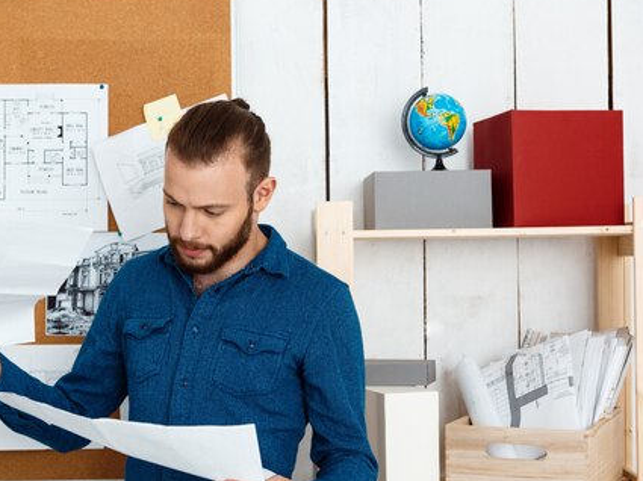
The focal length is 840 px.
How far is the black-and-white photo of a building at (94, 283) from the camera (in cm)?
168.2
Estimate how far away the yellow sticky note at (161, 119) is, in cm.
167.0
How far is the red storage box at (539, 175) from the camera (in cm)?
152.5
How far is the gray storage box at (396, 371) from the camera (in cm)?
154.9
